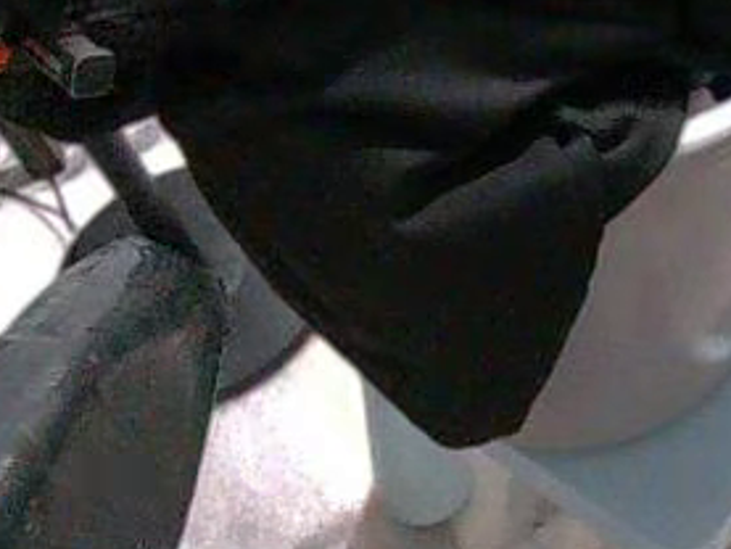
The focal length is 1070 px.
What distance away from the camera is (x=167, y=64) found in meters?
0.378

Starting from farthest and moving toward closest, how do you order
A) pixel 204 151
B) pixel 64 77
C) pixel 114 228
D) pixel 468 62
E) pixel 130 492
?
pixel 114 228, pixel 204 151, pixel 468 62, pixel 64 77, pixel 130 492

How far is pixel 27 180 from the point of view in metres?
1.297

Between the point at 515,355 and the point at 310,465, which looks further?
the point at 310,465

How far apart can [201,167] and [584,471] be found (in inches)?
13.01

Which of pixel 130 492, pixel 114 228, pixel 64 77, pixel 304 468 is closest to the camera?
pixel 130 492

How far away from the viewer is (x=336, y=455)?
3.234 feet

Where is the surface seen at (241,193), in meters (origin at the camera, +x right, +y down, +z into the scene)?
(-0.047, -0.031, 0.420)

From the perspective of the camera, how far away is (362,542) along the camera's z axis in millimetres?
932

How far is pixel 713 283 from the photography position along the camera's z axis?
1.599ft

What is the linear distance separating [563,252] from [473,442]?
14.6cm

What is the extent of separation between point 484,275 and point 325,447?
0.637 m

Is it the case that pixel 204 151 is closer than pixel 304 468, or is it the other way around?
pixel 204 151

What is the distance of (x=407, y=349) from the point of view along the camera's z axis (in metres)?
0.441

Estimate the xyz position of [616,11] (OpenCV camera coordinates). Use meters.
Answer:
(0.087, -0.091, 0.363)

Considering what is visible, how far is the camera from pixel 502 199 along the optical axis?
36.3cm

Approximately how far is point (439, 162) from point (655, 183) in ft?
0.269

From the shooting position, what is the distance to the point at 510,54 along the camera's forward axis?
36.2 centimetres

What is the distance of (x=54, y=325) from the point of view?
82 millimetres

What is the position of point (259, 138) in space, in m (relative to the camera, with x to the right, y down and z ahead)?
(-0.036, -0.048, 0.384)

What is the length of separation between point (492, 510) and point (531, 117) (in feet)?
2.008

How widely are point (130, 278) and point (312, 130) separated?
0.287m

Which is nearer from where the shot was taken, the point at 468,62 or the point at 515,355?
the point at 468,62
